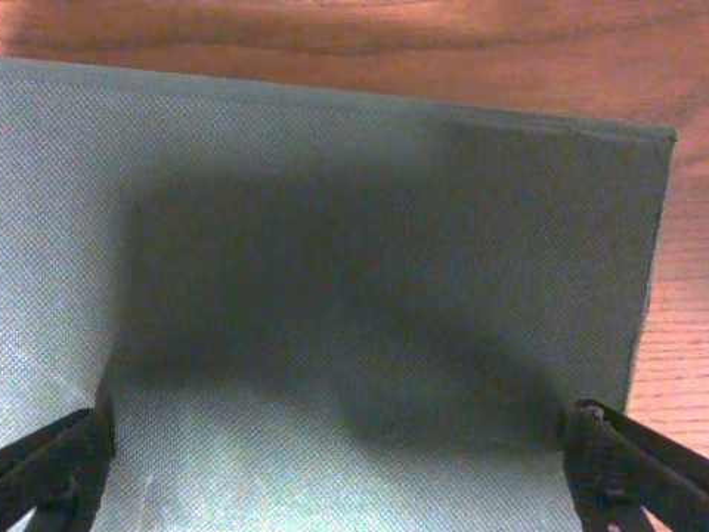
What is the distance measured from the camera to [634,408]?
7.35 inches

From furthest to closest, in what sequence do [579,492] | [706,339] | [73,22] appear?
[706,339] > [73,22] > [579,492]

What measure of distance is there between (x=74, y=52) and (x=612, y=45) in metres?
0.19

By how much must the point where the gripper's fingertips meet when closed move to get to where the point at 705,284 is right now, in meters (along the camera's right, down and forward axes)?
(0.135, -0.028, 0.088)

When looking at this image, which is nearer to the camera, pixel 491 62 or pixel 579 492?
pixel 579 492

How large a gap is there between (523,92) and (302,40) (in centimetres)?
8.1

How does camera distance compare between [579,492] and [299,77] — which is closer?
[579,492]

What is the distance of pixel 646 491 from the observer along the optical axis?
0.07m

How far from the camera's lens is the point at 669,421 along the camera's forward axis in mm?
187

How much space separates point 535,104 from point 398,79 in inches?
1.97

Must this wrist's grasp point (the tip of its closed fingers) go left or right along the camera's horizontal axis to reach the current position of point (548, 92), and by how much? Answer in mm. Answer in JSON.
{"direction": "right", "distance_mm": 75}

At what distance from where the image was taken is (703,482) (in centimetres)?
6.7

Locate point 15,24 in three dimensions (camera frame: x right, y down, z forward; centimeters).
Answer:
(-12.2, -8.7, 16.4)

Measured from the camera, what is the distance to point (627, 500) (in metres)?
0.08

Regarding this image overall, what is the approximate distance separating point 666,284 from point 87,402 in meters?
0.19

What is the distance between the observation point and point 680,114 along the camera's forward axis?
177mm

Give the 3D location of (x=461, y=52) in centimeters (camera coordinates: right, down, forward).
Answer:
(3.8, -7.6, 17.2)

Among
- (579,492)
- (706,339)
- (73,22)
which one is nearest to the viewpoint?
(579,492)

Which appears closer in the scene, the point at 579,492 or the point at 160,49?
the point at 579,492

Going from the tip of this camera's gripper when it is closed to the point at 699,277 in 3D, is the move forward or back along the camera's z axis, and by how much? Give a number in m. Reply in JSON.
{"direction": "forward", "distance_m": 0.088}

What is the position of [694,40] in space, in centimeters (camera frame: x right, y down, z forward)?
(12.0, -8.0, 17.5)

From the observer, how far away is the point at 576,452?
9.0 cm

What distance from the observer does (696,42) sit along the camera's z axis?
175mm

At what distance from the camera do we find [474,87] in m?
0.17

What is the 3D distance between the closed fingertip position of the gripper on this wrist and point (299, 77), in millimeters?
127

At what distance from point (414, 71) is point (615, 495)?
143mm

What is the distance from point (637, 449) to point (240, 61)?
0.531ft
